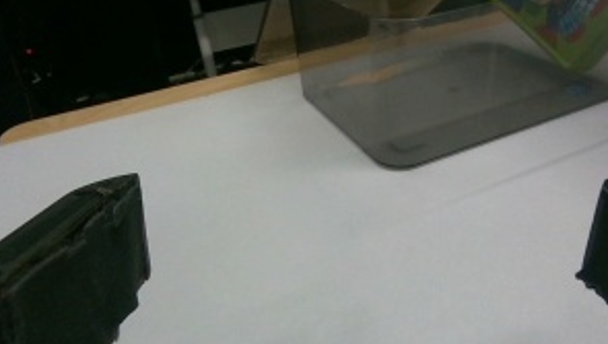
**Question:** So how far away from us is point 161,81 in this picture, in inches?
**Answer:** 65.8 in.

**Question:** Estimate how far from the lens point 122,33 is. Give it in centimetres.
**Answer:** 163.2 cm.

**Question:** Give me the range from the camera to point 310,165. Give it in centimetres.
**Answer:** 31.1 cm.

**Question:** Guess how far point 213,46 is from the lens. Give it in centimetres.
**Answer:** 170.2 cm.

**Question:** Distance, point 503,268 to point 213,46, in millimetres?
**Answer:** 1634 mm.

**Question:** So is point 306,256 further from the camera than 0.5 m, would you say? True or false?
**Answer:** False.

